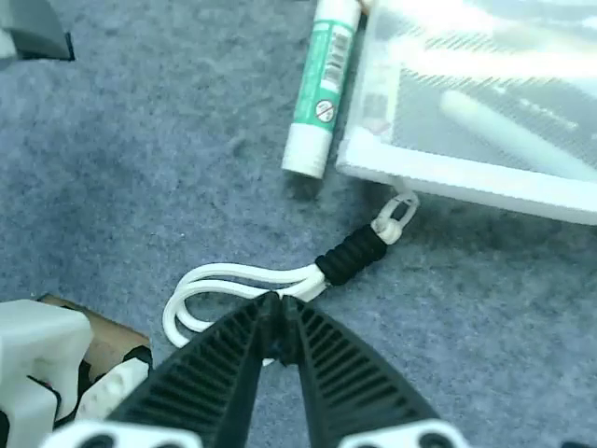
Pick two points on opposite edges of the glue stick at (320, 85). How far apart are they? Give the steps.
True size ≈ 1.8 cm
Edge pixels: (301, 81), (341, 90)
Apparent size = √((341 − 301)² + (90 − 81)²) = 41 px
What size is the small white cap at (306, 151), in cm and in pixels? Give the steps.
True size ≈ 2.1 cm
Edge pixels: (301, 173), (313, 125)
Apparent size = √((313 − 301)² + (173 − 125)²) = 49 px
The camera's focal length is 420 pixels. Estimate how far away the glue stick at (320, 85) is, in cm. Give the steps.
Depth = focal length × true size ÷ apparent size = 420 × 1.8 ÷ 41 = 18.4 cm
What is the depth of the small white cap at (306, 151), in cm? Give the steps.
Depth = focal length × true size ÷ apparent size = 420 × 2.1 ÷ 49 = 18.0 cm
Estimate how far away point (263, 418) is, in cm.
20.4
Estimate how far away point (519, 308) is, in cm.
17.7
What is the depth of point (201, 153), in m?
0.214
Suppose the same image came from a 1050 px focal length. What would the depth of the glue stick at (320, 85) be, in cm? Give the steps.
Depth = focal length × true size ÷ apparent size = 1050 × 1.8 ÷ 41 = 46.1 cm
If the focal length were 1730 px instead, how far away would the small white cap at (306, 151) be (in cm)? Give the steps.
Depth = focal length × true size ÷ apparent size = 1730 × 2.1 ÷ 49 = 74.1 cm
